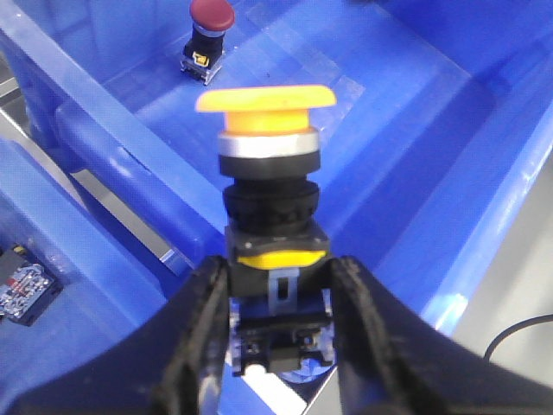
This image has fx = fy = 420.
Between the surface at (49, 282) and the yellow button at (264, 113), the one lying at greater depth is the surface at (49, 282).
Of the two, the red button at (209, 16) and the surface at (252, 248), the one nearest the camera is the surface at (252, 248).
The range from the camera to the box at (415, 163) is 437mm.
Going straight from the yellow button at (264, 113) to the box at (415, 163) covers 361mm.
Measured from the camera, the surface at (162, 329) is 77mm away.
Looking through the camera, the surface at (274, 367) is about 116mm away.
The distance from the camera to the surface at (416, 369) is 63mm.
